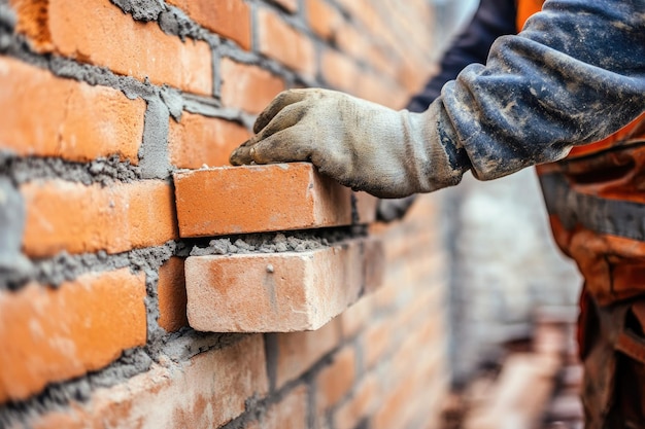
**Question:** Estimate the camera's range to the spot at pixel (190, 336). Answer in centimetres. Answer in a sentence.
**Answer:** From where the picture was taken, the spot at pixel (190, 336) is about 84.5 cm away.

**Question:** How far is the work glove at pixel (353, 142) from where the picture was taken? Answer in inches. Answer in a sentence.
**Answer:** The work glove at pixel (353, 142) sits 33.4 in from the camera.

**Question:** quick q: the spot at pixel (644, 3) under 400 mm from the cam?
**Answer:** No.

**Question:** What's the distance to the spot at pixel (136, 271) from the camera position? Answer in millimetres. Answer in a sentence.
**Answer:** The spot at pixel (136, 271) is at a depth of 790 mm.

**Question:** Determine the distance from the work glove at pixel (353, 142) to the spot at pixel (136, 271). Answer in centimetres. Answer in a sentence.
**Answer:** Measured point to point, the work glove at pixel (353, 142) and the spot at pixel (136, 271) are 23.3 cm apart.

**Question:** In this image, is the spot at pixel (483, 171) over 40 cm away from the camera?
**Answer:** Yes.

